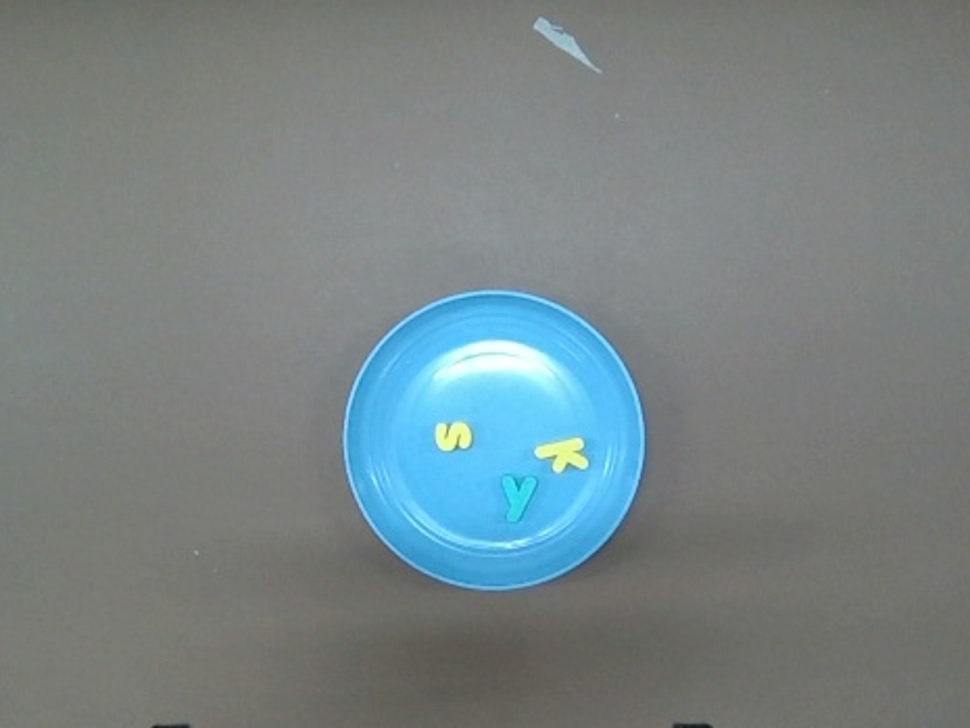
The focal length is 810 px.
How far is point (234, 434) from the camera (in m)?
0.562
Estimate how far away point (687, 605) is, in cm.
55.9
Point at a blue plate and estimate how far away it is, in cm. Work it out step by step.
Location: (495, 437)
Opposite edges: (345, 441), (643, 441)
Apparent span = 643 − 345 = 298 px
Physical span ≈ 19.6 cm
Distance = focal length × physical span / apparent span = 810 × 19.6 / 298 = 53.3 cm
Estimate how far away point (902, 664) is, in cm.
55.6
